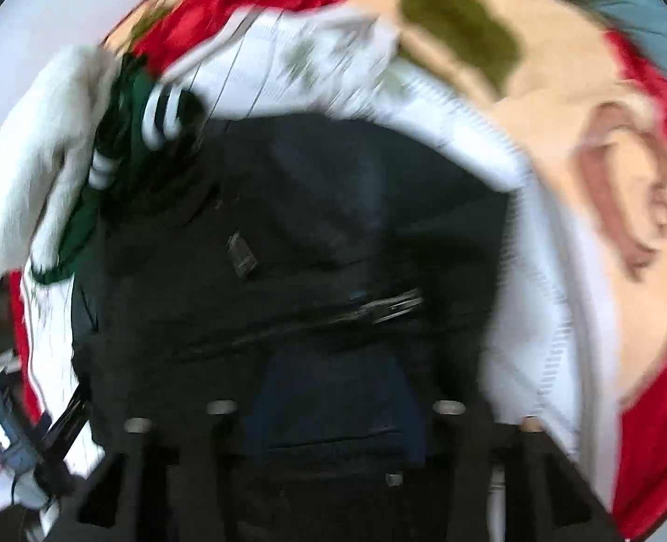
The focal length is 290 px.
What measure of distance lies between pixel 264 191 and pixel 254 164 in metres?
0.023

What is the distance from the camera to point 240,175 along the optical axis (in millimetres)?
188

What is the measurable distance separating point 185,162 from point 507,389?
0.284 metres

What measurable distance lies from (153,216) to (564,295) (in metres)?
0.305

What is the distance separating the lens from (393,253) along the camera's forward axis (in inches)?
6.06

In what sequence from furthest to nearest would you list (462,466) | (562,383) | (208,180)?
(208,180) → (562,383) → (462,466)

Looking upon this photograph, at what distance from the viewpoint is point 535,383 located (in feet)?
0.453

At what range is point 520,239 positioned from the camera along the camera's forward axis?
0.148 meters

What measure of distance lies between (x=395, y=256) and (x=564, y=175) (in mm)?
134

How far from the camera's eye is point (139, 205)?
0.207 m

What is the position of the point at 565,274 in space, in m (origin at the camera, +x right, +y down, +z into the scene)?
(0.145, 0.002, 0.139)

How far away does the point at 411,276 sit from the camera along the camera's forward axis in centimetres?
14.8

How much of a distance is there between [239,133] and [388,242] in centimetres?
13.7

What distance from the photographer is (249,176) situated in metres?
0.186

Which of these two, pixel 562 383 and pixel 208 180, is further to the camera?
pixel 208 180

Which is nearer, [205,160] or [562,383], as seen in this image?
[562,383]

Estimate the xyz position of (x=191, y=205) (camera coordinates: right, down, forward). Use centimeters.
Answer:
(-10.8, -5.0, 19.8)

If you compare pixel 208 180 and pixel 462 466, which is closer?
pixel 462 466

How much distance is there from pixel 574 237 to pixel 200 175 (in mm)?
270

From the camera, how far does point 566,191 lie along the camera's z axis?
0.140 metres

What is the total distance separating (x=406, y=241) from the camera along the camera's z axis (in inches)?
6.08

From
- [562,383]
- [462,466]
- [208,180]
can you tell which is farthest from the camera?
[208,180]

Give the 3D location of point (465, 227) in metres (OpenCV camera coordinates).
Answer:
(0.073, -0.024, 0.149)
